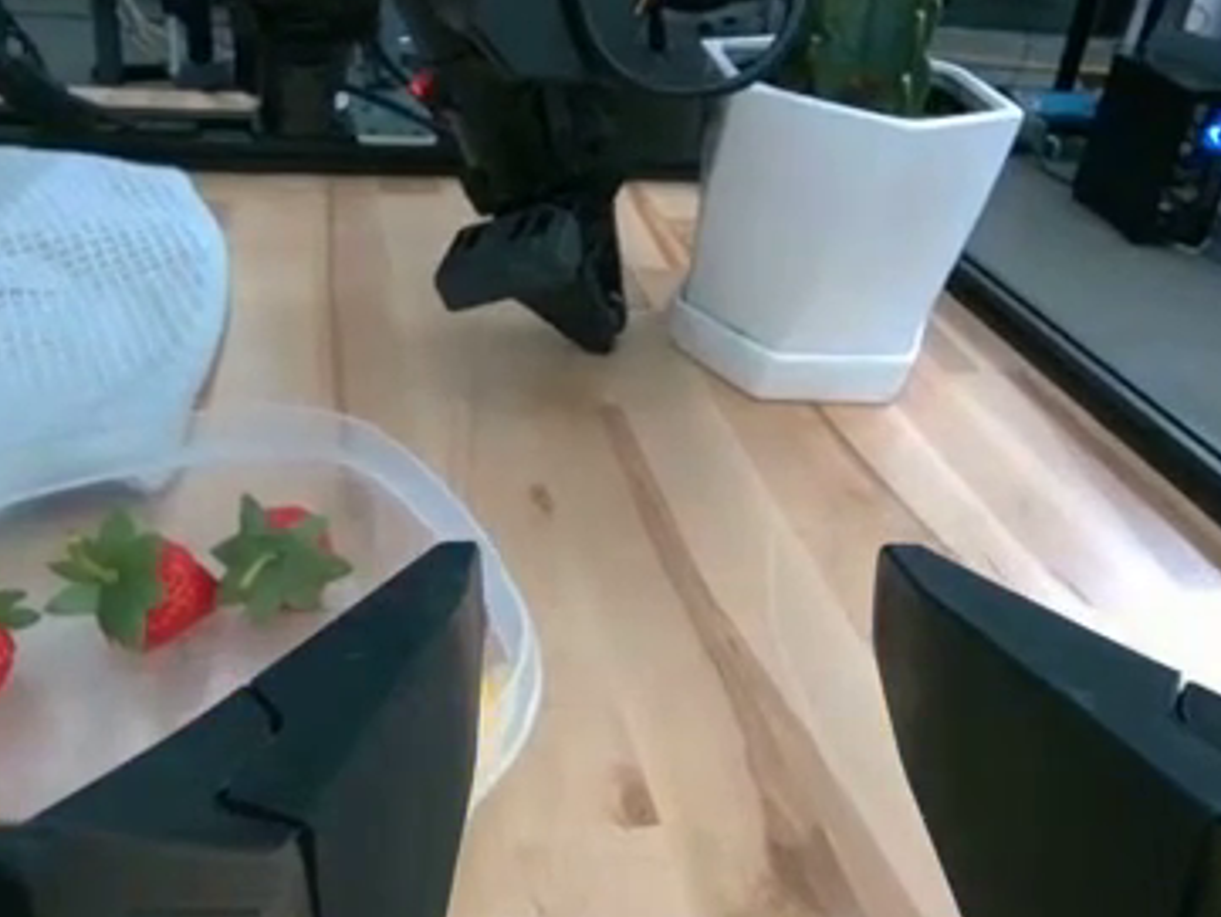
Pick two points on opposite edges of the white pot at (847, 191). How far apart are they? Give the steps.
True size: about 11.3 cm
Edges: (705, 164), (949, 272)
Apparent size = sqrt((949 - 705)^2 + (272 - 164)^2) = 267 px
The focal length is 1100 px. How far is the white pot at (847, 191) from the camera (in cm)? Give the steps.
Distance from the camera = focal length * true size / apparent size = 1100 * 11.3 / 267 = 46.6 cm
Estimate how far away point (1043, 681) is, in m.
0.077
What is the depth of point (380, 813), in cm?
6.8
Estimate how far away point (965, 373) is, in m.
0.520
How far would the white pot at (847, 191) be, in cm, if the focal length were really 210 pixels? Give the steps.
Distance from the camera = focal length * true size / apparent size = 210 * 11.3 / 267 = 8.9 cm
